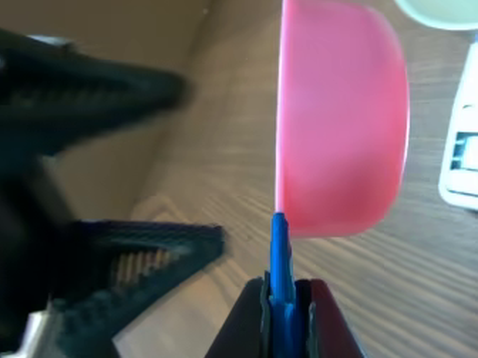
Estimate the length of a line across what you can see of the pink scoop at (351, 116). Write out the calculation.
True size ~ 3.3 cm
Edge pixels: (277, 114), (407, 119)
Apparent size = sqrt((407 - 277)**2 + (119 - 114)**2) = 130 px
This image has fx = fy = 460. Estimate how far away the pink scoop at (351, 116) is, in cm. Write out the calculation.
Distance from the camera = focal length * true size / apparent size = 460 * 3.3 / 130 = 11.7 cm
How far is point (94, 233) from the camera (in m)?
0.221
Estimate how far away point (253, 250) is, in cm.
47.0
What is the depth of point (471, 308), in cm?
26.0
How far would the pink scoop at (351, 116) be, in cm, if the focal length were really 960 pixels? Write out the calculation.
Distance from the camera = focal length * true size / apparent size = 960 * 3.3 / 130 = 24.4 cm
